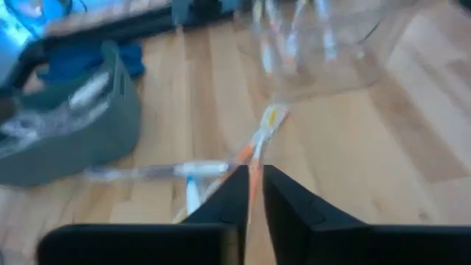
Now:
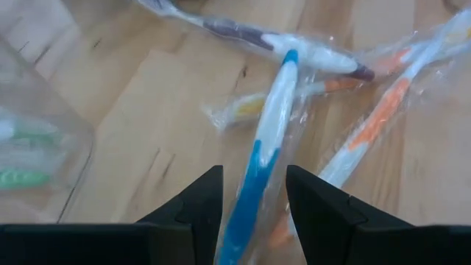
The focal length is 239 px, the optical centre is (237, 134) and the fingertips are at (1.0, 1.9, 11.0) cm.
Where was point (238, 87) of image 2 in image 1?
[174, 206]
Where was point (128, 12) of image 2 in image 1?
[86, 189]
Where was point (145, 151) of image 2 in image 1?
out of view
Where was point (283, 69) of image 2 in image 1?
[188, 188]
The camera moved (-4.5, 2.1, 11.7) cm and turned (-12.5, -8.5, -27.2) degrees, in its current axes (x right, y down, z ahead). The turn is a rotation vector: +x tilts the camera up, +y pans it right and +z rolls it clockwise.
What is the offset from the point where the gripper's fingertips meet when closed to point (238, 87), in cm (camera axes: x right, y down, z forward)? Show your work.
Match in image 1: (174, 206)
Lens distortion: small
Corrected for the turn = (174, 206) rotated by (12.5, 8.5, 27.2) degrees = (198, 126)
Disparity in x = 198 - 238 = -40 px
Pixels from centre = 198 - 237 = -39 px
Depth = (focal length * move right - pixels from centre * move ahead) / disparity = (239 * (-4.5) - (-39) * 11.7) / (-40) = (-1075.5 - (-456.3)) / (-40) = -619.2 / (-40) = 15.5 cm
Right of the camera = (x - centre x) * depth / focal length = (238 - 237) * 15.5 / 239 = 0.1 cm
Down from the camera = (y - centre y) * depth / focal length = (87 - 134) * 15.5 / 239 = -3.0 cm
From the fingertips = (right, down, depth) - fingertips = (0.1, -3.0, 15.5) - (1.0, 1.9, 11.0) = (-0.9, -4.9, 4.5) cm
Between the fingers? no
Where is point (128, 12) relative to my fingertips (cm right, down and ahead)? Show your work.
Match in image 1: (86, 189)
Lens distortion: small
Corrected for the turn = (86, 189) rotated by (12.5, 8.5, 27.2) degrees = (134, 74)
Disparity in y = 74 - 12 = 62 px
Pixels from centre = 74 - 134 = -60 px
Depth = (focal length * move down - pixels from centre * move ahead) / disparity = (239 * 2.1 - (-60) * 11.7) / 62 = (501.9 - (-702)) / 62 = 1203.9 / 62 = 19.4 cm
Right of the camera = (x - centre x) * depth / focal length = (128 - 237) * 19.4 / 239 = -8.8 cm
Down from the camera = (y - centre y) * depth / focal length = (12 - 134) * 19.4 / 239 = -9.9 cm
From the fingertips = (right, down, depth) - fingertips = (-8.8, -9.9, 19.4) - (1.0, 1.9, 11.0) = (-9.8, -11.8, 8.4) cm
Between the fingers? no
